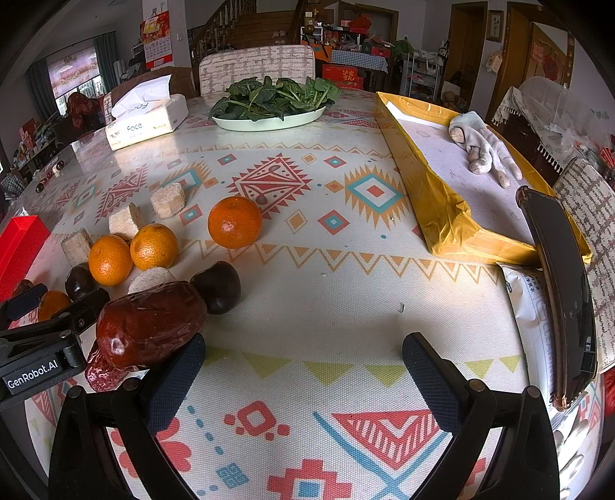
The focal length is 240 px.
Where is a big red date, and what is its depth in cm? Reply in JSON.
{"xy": [150, 323], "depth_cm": 7.2}
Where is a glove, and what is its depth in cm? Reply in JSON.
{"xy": [481, 148], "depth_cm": 23.1}
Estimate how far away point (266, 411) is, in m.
0.095
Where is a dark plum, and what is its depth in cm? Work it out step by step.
Pixel: (218, 287)
Opposite edges: (208, 268), (232, 309)
Size in the image = sqrt((232 - 208)^2 + (309 - 268)^2) = 48 px
Physical size: about 2.4 cm
Depth = focal length * physical size / size in the image = 240 * 2.4 / 48 = 12.0 cm
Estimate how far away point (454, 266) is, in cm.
14.4
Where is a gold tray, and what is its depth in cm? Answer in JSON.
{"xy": [446, 208], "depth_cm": 12.5}
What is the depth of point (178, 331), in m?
0.080
